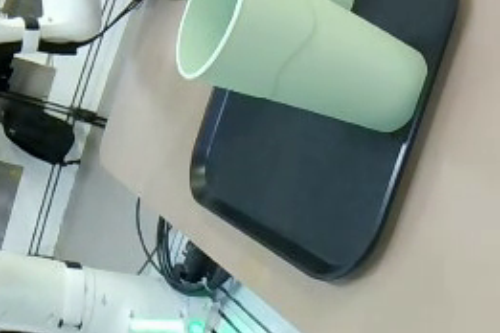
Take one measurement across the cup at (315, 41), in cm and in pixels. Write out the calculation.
Real size ≈ 16.9 cm
Endpoints: (187, 7), (425, 71)
Apparent size = √((425 - 187)² + (71 - 7)²) = 246 px
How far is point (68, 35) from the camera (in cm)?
104.7
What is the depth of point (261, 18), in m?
0.385
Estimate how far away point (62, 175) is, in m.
4.196
